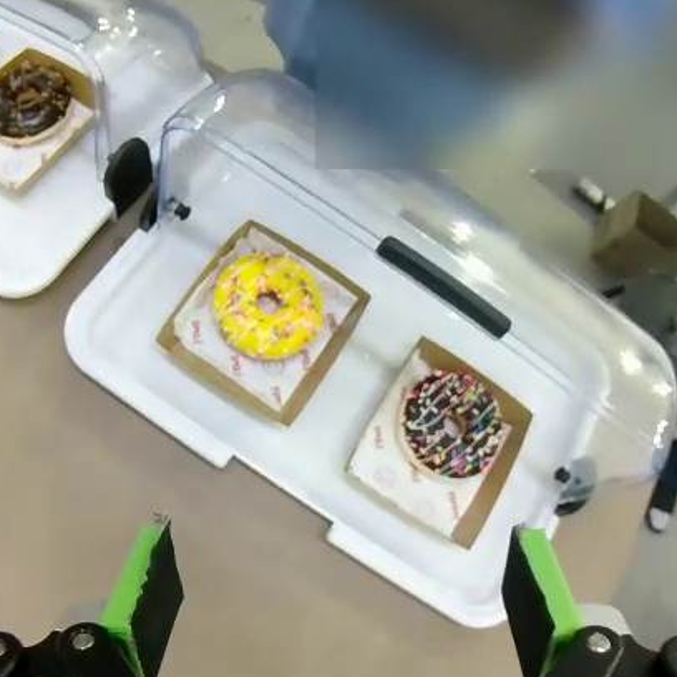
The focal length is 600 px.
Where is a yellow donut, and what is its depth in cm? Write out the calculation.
Position in the image: (267, 297)
Opposite edges: (214, 306), (322, 306)
Apparent size = 322 - 214 = 108 px
Real size ≈ 9.1 cm
Distance = focal length × real size / apparent size = 600 × 9.1 / 108 = 50.6 cm
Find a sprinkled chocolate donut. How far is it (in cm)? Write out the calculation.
Position in the image: (448, 417)
Opposite edges: (447, 476), (455, 372)
Apparent size = √((455 - 447)² + (476 - 372)²) = 104 px
Real size ≈ 8.9 cm
Distance = focal length × real size / apparent size = 600 × 8.9 / 104 = 51.3 cm
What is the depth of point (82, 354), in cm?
45.7
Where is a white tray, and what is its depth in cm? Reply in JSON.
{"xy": [116, 317], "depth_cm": 48.7}
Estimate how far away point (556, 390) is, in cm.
56.4
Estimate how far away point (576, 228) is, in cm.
183.3
